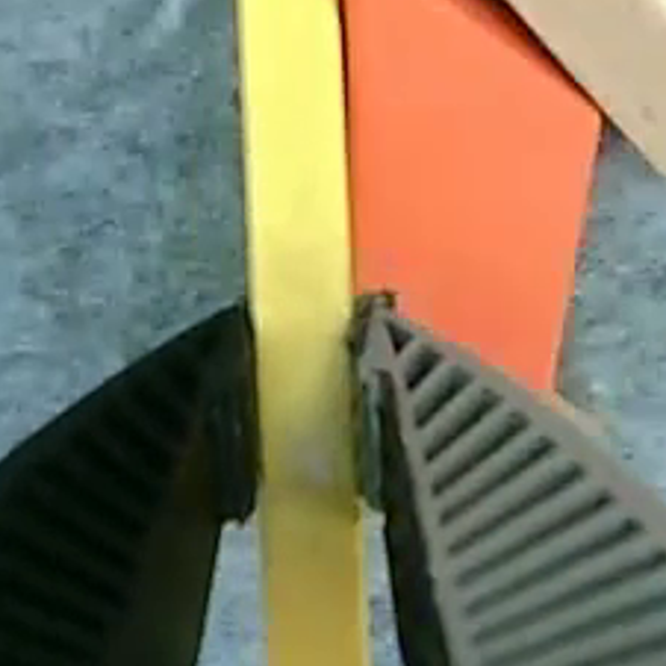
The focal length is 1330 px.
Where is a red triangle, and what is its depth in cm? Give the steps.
Location: (472, 139)
Opposite edges: (347, 149), (598, 136)
Span in the image = √((598 − 347)² + (149 − 136)²) = 251 px
Physical span ≈ 2.6 cm
Depth = focal length × physical span ÷ span in the image = 1330 × 2.6 ÷ 251 = 13.8 cm
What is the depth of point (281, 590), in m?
0.136
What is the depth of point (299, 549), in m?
0.135
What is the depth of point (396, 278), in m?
0.139
